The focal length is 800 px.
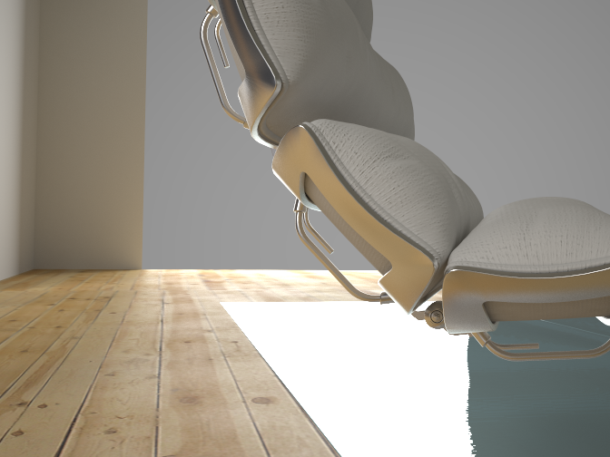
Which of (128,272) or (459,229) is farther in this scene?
(128,272)

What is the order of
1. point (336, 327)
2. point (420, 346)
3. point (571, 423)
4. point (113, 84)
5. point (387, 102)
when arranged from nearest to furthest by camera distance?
point (387, 102) → point (571, 423) → point (420, 346) → point (336, 327) → point (113, 84)

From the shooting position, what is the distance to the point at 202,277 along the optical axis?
204 inches

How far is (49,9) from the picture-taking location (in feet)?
19.2

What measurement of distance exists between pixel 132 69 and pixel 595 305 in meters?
5.79

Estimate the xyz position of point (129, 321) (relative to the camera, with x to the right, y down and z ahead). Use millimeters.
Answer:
(-585, 311, 2745)

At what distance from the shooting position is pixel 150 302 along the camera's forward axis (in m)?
3.43

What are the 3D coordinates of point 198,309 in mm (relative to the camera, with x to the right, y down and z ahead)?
(-410, 313, 3151)

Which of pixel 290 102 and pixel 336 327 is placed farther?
pixel 336 327

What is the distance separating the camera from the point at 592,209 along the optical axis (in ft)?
1.57

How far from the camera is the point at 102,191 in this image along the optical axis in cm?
591

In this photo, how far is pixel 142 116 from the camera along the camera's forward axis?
19.5 feet

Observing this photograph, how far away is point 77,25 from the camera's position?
5.88 m

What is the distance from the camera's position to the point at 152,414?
1398 millimetres

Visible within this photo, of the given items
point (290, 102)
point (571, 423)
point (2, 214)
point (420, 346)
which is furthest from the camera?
point (2, 214)

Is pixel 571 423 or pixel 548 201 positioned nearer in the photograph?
pixel 548 201

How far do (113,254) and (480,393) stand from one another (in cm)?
468

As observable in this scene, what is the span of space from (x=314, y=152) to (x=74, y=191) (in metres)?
5.65

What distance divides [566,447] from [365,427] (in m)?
0.32

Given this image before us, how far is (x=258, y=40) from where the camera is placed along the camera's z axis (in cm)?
49

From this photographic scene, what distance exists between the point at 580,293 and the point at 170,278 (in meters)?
4.63

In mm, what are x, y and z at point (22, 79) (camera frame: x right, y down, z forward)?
(-1775, -942, 5183)

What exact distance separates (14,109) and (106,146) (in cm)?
102
